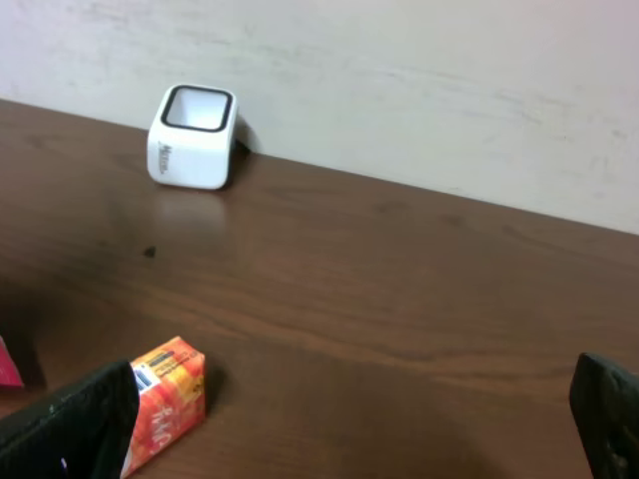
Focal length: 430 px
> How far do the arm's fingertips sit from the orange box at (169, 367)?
That's about 6.3 in.
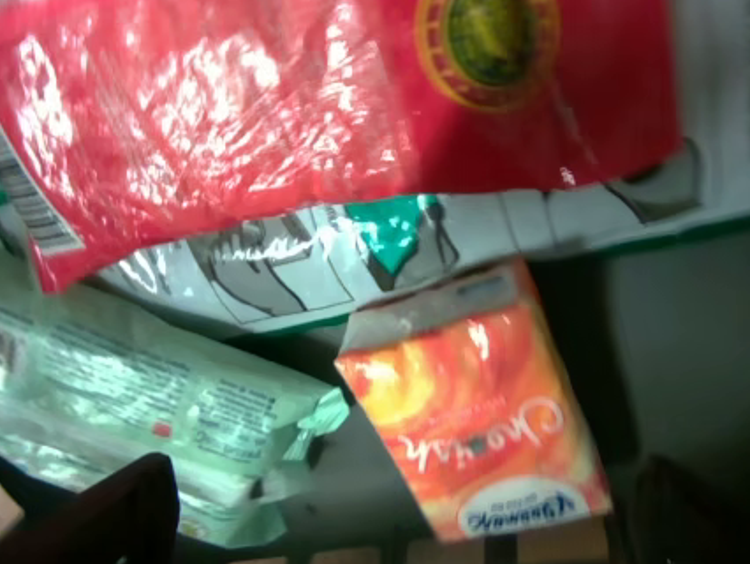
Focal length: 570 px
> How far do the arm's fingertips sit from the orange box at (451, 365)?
That's about 1.8 in.
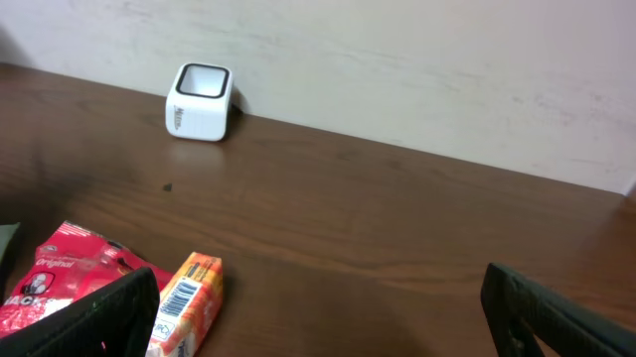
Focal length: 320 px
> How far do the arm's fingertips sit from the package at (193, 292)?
That's about 5.9 in.
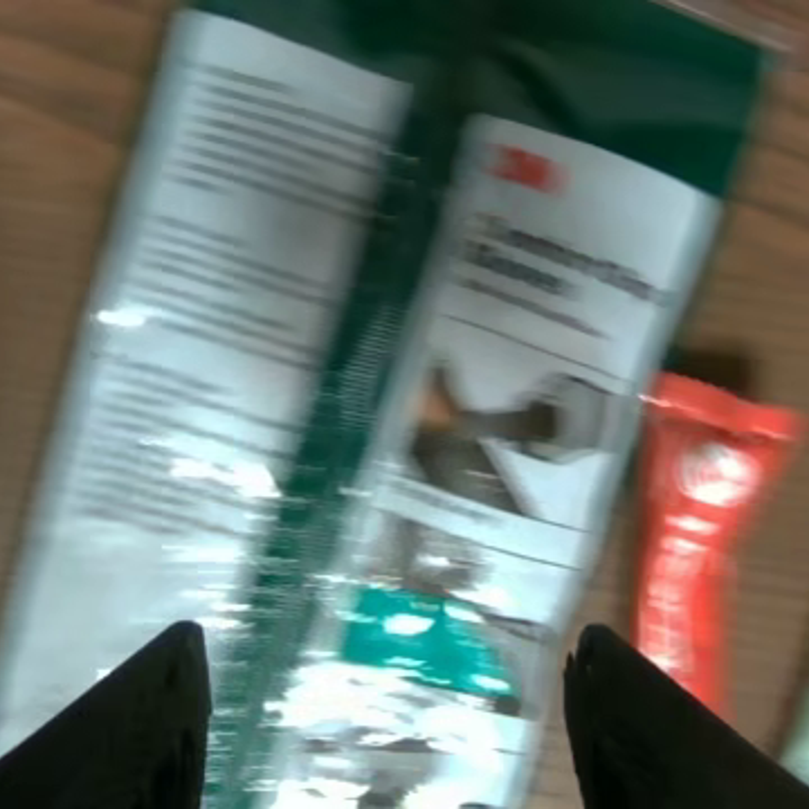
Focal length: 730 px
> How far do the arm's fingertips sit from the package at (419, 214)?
That's about 4.6 in.
